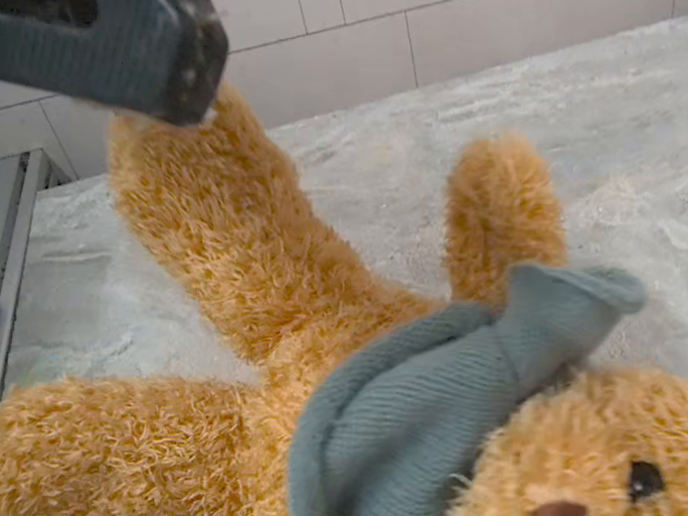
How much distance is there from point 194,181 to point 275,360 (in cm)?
6.8

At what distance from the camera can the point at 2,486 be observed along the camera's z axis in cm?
24.5

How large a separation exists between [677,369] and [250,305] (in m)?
0.217

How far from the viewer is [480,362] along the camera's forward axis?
0.188 meters

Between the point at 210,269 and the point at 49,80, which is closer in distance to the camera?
the point at 49,80

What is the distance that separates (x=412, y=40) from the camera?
2.294ft

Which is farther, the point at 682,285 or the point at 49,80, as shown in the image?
the point at 682,285

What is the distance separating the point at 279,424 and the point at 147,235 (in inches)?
3.02

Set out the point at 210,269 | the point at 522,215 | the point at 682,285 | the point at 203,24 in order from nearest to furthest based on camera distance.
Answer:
the point at 203,24
the point at 522,215
the point at 210,269
the point at 682,285

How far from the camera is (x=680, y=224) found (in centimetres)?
41.1

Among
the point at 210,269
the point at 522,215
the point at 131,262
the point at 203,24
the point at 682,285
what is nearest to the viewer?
the point at 203,24

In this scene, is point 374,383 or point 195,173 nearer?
point 374,383

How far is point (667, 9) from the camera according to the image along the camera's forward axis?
0.730 meters

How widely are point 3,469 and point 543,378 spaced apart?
17.9cm

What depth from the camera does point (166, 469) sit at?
26.1 centimetres

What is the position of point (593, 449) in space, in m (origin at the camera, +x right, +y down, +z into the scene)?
(0.069, 0.050, 0.175)

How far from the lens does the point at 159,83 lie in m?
0.113

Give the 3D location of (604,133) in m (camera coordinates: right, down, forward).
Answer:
(0.208, -0.091, 0.519)

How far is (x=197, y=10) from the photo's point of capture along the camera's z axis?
111 millimetres

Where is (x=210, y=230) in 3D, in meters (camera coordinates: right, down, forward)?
(-0.043, -0.007, 0.249)

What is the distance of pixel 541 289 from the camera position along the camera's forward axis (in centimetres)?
19.3

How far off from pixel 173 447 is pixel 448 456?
0.120m

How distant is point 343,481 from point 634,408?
0.286ft
